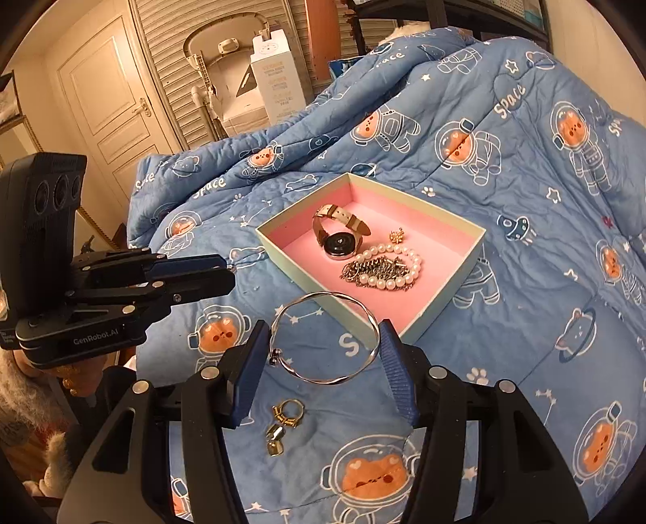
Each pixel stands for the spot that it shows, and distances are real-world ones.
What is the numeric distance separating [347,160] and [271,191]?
0.139 meters

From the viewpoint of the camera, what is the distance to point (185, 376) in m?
0.205

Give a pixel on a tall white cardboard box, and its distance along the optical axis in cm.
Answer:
(278, 80), 53.1 cm

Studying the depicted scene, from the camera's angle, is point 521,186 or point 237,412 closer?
point 237,412

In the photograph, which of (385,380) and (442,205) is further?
(442,205)

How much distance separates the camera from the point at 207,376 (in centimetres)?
7.4

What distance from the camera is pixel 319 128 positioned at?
38.7cm

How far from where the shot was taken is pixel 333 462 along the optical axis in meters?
0.141

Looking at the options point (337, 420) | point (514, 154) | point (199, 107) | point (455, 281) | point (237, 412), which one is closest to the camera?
point (237, 412)

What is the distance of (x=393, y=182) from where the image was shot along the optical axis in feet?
1.191

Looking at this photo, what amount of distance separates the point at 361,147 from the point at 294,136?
0.120 m

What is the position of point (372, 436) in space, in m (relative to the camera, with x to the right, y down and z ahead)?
(0.038, 0.134, 0.151)

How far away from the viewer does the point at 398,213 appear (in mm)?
292

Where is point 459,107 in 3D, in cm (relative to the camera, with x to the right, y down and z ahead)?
(19.4, -21.6, 26.1)

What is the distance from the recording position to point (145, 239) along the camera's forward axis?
16.68 inches

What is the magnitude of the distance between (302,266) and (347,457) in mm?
208

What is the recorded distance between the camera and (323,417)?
168 mm

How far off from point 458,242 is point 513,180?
0.155 m

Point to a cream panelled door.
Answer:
(109,109)
